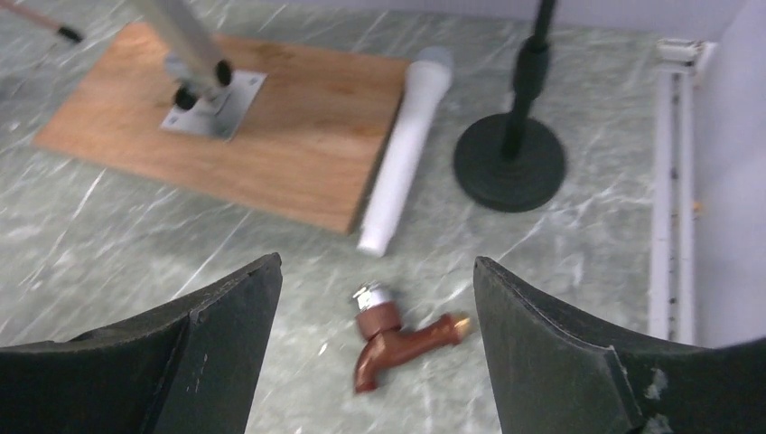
The lateral shift required before the jaws line up with the white tube @ <429, 71> is 45 mm to the right.
Moving straight along its axis, the tool tip reaches the level of the white tube @ <429, 71> after 294 mm.
The small brown fitting sits 189 mm from the gripper's fingertips.
